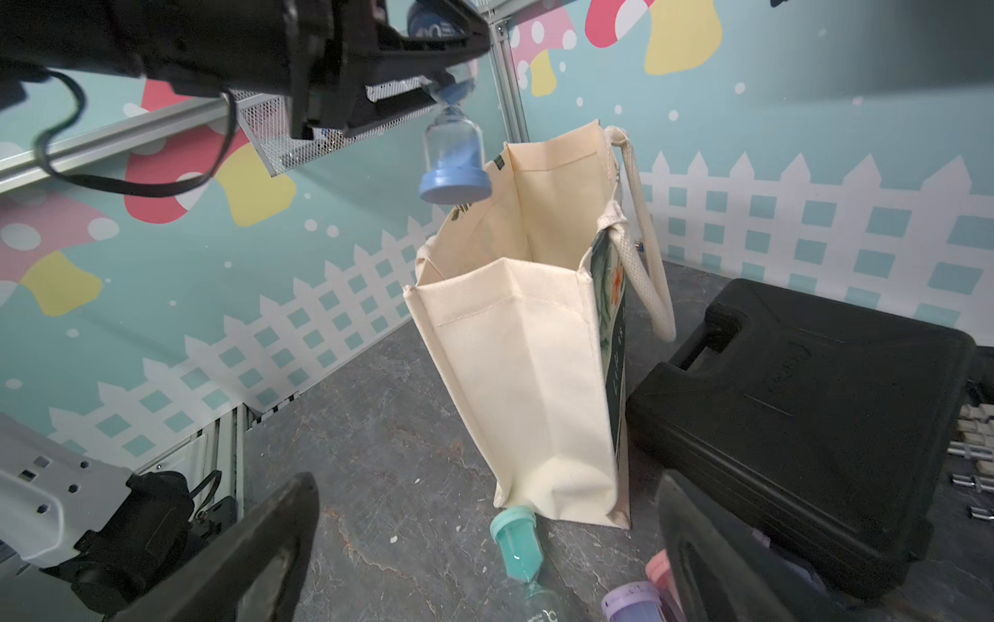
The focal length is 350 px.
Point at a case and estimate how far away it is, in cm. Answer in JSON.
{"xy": [806, 387], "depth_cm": 27.5}
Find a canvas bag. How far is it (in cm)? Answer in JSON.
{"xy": [516, 377], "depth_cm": 26.8}
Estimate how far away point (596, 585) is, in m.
0.273
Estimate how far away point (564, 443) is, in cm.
30.2
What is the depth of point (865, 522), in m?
0.212
